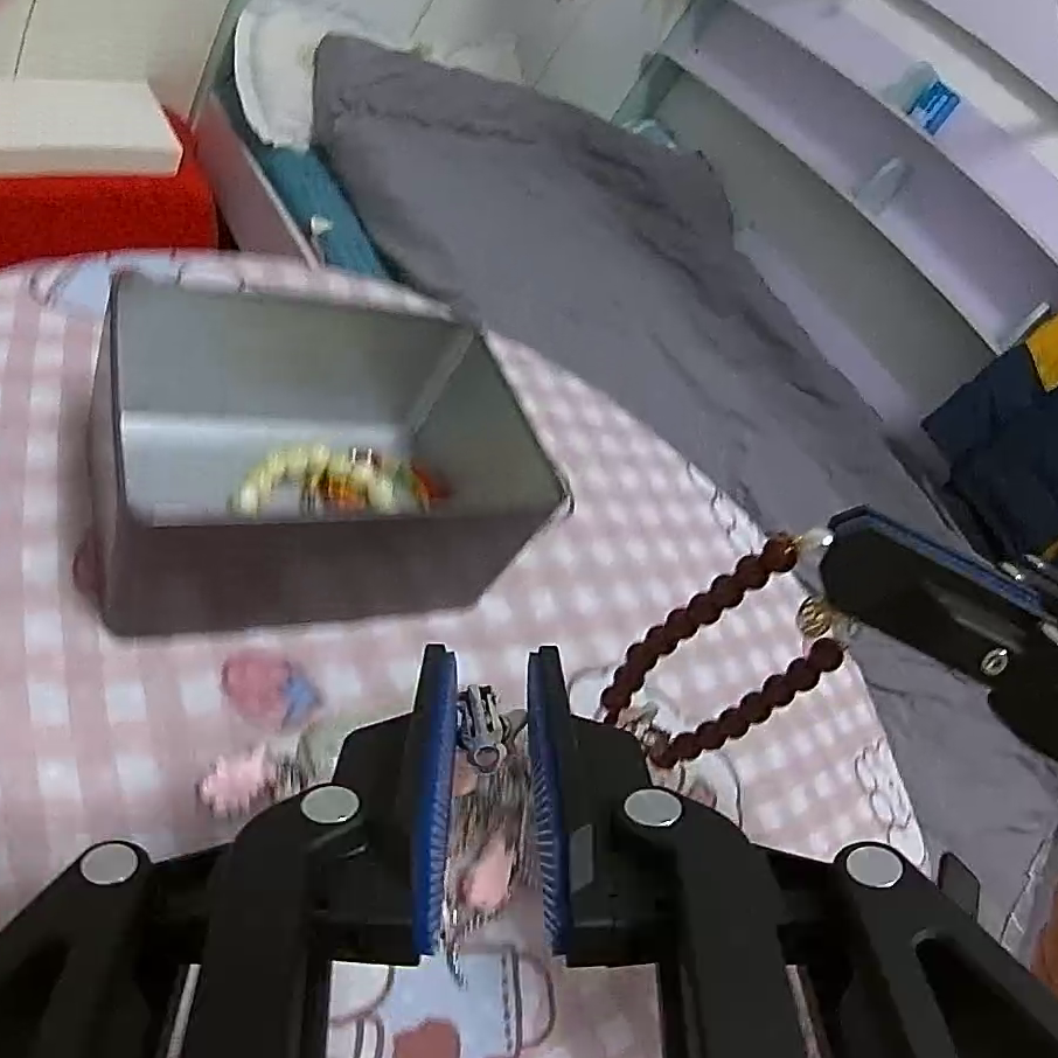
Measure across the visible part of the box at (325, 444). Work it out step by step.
Real size ≈ 11.1 cm
Opposite edges: (318, 302), (335, 620)
Size in the image = √((335 - 318)² + (620 - 302)²) = 318 px
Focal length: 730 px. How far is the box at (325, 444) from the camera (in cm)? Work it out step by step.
Depth = focal length · real size / size in the image = 730 · 11.1 / 318 = 25.5 cm
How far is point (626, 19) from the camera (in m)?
1.53
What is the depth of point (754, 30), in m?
1.51
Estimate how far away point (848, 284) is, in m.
1.49
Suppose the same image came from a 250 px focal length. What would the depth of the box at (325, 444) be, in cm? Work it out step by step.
Depth = focal length · real size / size in the image = 250 · 11.1 / 318 = 8.7 cm
